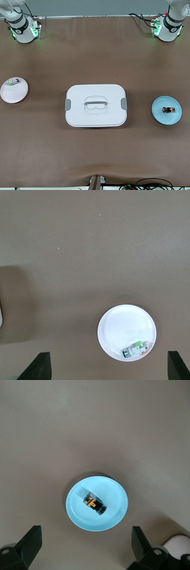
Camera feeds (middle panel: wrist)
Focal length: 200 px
will need to grip the pink plate at pixel x=116, y=328, how wide is it
[inches] 7.3
Tell me how far into the scene the pink plate at pixel x=116, y=328 sits, measured from the camera. [inches] 24.9
